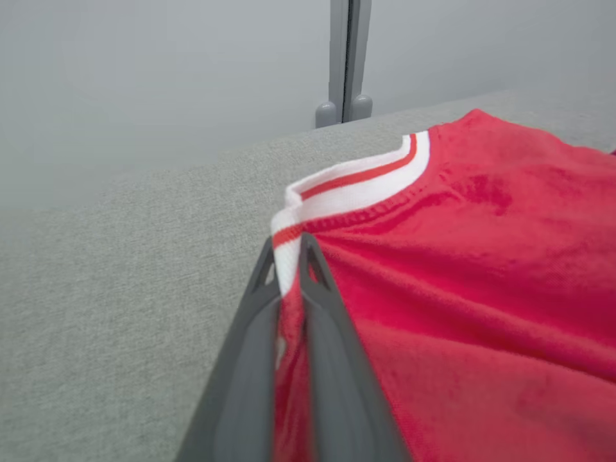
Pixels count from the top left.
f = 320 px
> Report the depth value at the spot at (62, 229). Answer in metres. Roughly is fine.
Around 0.21 metres
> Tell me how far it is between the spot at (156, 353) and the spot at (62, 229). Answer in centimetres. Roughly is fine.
Around 13 centimetres
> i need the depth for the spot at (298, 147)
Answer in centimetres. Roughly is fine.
Around 27 centimetres
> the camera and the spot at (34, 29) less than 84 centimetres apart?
Yep
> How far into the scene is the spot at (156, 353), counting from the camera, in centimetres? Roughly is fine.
Around 14 centimetres
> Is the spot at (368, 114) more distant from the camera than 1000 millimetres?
Nope
